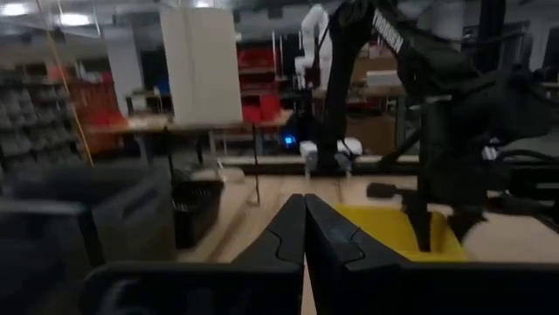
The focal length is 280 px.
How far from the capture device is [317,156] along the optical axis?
30.93 inches

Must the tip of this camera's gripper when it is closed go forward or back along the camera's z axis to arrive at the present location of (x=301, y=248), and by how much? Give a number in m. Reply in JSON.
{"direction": "back", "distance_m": 0.045}

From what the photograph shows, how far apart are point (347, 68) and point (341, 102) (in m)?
0.086

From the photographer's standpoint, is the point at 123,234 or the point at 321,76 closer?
the point at 123,234

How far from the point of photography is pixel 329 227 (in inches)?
3.03

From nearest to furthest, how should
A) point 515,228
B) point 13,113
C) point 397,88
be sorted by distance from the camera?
point 515,228 → point 397,88 → point 13,113

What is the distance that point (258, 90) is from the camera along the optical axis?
145.88 inches

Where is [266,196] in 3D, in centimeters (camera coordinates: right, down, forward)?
(-3.5, 8.4, 66.1)

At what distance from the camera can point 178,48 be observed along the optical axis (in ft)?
1.982

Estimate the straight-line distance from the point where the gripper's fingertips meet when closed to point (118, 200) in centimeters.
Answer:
20.6

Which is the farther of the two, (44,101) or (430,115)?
(44,101)

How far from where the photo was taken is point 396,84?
2.125 m

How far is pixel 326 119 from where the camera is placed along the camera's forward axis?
2.305 feet

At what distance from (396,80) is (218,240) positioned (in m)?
2.072

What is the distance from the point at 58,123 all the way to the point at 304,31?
341.4 cm

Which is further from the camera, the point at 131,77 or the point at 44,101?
the point at 131,77

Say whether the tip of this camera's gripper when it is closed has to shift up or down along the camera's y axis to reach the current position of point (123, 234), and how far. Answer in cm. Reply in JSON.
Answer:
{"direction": "down", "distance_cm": 4.9}

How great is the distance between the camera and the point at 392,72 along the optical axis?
2152 mm

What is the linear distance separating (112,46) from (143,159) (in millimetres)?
2294

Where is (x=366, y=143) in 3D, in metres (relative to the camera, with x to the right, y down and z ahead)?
(0.750, -0.151, 2.505)

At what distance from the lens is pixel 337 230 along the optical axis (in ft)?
0.243

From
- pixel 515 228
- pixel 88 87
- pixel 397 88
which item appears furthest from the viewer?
pixel 88 87

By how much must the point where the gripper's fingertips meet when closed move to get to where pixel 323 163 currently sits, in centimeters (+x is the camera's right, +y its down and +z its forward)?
(10.4, -1.1, 66.5)

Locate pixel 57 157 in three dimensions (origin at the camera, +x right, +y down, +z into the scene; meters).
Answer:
(-2.913, -0.040, 3.628)

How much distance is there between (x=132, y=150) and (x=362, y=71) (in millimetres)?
3231

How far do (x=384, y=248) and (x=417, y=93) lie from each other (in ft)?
1.128

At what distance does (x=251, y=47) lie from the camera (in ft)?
12.033
